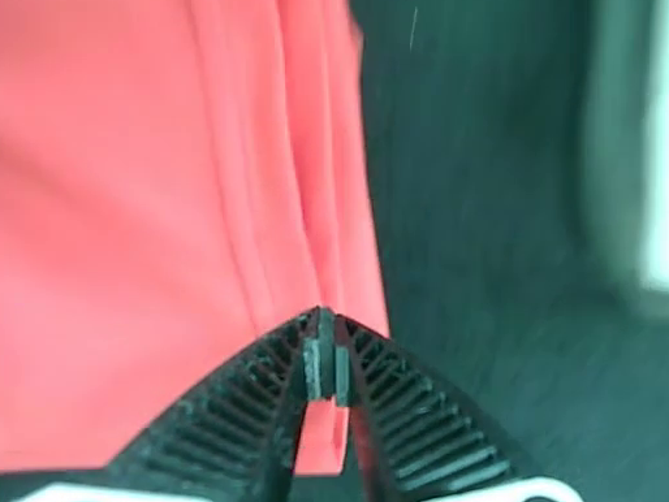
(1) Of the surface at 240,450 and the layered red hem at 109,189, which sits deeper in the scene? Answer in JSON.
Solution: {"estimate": "layered red hem at 109,189"}
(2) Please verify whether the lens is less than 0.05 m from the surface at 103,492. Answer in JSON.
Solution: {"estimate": false}
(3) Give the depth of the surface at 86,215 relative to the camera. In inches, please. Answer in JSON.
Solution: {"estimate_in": 6.5}
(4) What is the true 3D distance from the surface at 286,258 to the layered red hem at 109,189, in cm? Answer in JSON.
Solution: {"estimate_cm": 5.1}
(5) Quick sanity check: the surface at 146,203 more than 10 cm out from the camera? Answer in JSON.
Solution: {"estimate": true}
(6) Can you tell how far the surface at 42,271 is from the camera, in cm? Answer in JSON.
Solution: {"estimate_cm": 16.9}
